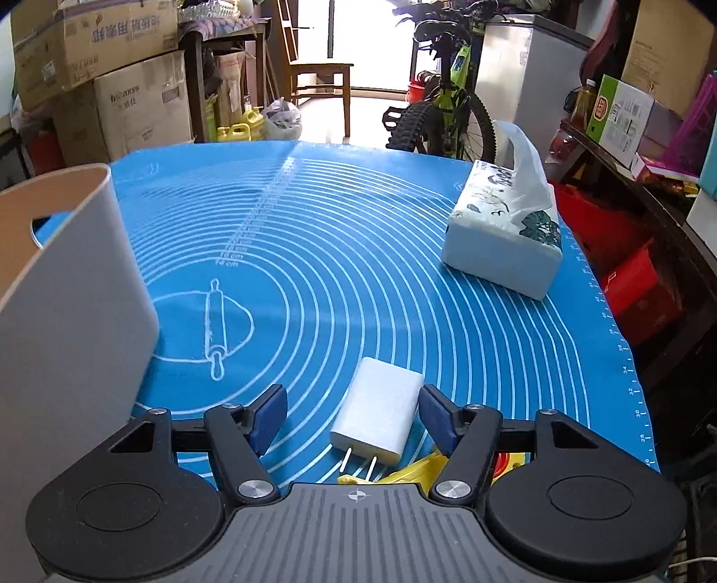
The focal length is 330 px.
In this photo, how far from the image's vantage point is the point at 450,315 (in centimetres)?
22.1

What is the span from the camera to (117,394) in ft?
0.46

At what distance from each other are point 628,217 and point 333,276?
0.91 metres

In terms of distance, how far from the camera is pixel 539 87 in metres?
0.86

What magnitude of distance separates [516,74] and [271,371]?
1367 mm

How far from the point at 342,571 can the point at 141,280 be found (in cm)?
18.7

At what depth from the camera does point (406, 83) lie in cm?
236.5

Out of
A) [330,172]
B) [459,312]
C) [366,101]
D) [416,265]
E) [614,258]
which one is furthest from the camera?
[366,101]

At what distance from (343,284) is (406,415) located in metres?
0.12

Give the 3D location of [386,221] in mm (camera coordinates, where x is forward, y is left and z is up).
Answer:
(292, -26, 86)

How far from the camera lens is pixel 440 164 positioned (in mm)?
395

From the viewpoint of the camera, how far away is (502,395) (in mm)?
182

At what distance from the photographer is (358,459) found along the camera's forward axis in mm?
154

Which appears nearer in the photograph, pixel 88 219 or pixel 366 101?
pixel 88 219

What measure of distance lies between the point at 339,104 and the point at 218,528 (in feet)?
8.10

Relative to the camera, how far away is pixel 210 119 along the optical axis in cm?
107.4

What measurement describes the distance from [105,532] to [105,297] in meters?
0.13

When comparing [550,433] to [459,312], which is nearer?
[550,433]

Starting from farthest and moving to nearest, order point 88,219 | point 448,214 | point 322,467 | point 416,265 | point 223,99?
1. point 223,99
2. point 448,214
3. point 416,265
4. point 322,467
5. point 88,219

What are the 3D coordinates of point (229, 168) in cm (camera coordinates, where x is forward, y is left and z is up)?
(36.3, 15.6, 18.3)

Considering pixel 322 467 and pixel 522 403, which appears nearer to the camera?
pixel 322 467

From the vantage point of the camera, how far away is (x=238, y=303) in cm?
22.0

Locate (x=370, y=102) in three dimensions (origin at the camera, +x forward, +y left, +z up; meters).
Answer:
(2.264, -0.107, 1.702)
